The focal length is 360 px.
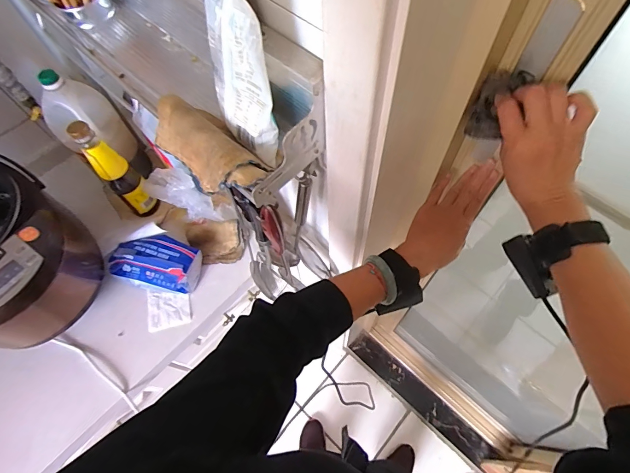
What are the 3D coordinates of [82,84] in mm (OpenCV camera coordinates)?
(-421, -277, 662)

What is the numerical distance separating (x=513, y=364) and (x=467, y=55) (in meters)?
1.330

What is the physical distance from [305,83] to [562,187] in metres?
0.270

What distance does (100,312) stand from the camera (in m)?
0.737

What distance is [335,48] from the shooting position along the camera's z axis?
0.280 m

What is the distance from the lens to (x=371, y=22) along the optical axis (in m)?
0.235

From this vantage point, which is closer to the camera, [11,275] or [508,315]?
[11,275]

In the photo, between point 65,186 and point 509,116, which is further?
point 65,186

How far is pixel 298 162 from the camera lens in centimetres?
38.7

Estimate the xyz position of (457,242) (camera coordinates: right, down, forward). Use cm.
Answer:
(19.4, 0.8, 47.8)

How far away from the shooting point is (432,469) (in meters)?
1.243

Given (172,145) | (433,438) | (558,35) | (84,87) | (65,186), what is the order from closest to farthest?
(558,35)
(172,145)
(84,87)
(65,186)
(433,438)

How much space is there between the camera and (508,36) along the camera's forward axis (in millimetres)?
334

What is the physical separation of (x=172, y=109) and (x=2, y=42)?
0.562 m

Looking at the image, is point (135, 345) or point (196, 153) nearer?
point (196, 153)

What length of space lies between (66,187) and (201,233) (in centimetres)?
44.0

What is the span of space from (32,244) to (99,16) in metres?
0.354

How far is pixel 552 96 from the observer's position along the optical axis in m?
0.315

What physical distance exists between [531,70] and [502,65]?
0.028m

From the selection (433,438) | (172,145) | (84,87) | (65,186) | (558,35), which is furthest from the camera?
(433,438)

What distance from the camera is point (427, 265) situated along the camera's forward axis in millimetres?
464

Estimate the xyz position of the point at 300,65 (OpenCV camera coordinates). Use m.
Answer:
(-0.013, -0.158, 0.328)

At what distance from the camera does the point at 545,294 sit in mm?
365
